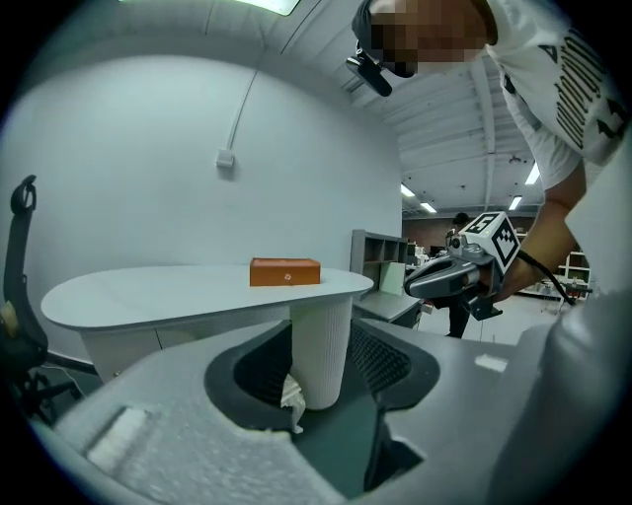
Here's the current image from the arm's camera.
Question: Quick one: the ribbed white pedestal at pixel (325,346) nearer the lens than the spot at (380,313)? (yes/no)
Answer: yes

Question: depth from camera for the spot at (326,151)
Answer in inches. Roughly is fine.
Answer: Looks like 40 inches.

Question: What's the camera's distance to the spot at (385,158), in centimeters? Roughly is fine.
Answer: Maybe 150 centimeters.

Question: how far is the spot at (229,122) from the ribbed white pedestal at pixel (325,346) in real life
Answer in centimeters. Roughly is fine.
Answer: Looks like 127 centimeters.

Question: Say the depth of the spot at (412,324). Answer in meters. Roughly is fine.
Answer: It's about 1.30 meters away.

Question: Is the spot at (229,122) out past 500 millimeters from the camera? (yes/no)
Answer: yes

